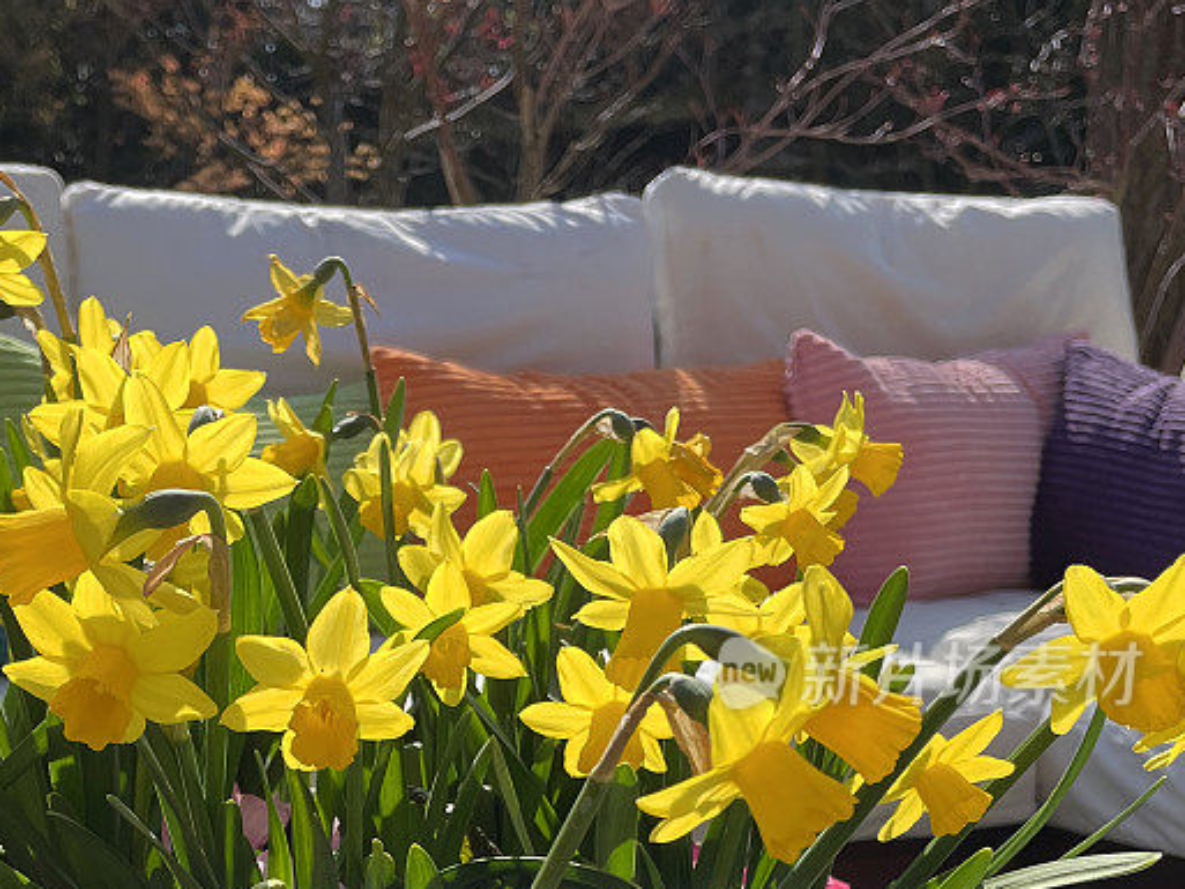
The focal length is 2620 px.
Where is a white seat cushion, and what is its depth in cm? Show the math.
Position in the image: (400, 262)
Edges: (77, 252), (650, 299)
Size in the image = √((650 − 77)² + (299 − 252)²) = 575 px
Physical size ≈ 69.6 cm
Depth = focal length × physical size ÷ size in the image = 2620 × 69.6 ÷ 575 = 317.1 cm
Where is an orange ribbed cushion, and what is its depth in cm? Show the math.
Position in the image: (564, 402)
Edges: (384, 393), (781, 407)
Size in the image = √((781 − 384)² + (407 − 393)²) = 397 px
Physical size ≈ 45.9 cm
Depth = focal length × physical size ÷ size in the image = 2620 × 45.9 ÷ 397 = 302.9 cm
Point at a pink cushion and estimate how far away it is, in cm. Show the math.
Position in the image: (941, 460)
Edges: (911, 361), (975, 592)
Size in the image = √((975 − 911)² + (592 − 361)²) = 240 px
Physical size ≈ 28.8 cm
Depth = focal length × physical size ÷ size in the image = 2620 × 28.8 ÷ 240 = 314.4 cm
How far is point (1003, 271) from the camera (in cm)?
346.1
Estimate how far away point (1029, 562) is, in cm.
322.3
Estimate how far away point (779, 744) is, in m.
1.368
